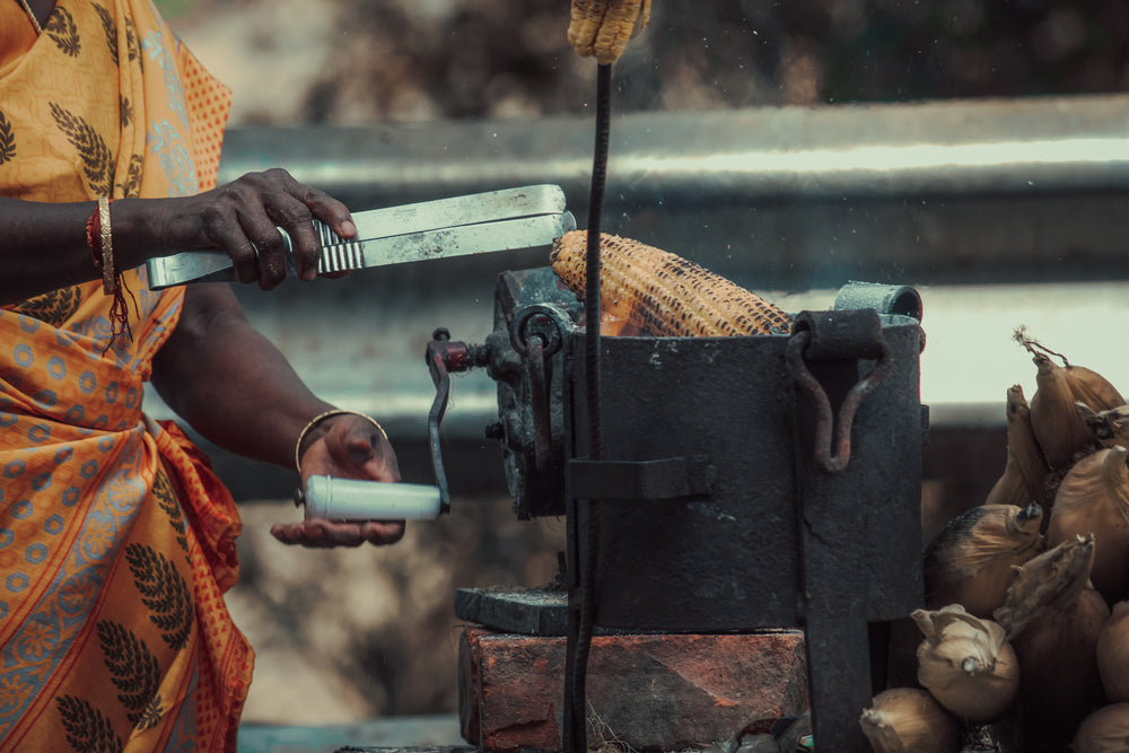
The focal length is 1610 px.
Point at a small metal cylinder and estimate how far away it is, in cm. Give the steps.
Location: (368, 500)
Edge pixels: (299, 497), (439, 504)
Size in the image = √((439 - 299)² + (504 - 497)²) = 140 px
Actual size ≈ 10.0 cm
Depth = focal length × actual size / size in the image = 1610 × 10.0 / 140 = 115.0 cm
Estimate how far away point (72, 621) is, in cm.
133.9
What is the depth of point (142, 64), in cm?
146.9
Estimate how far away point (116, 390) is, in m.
1.389
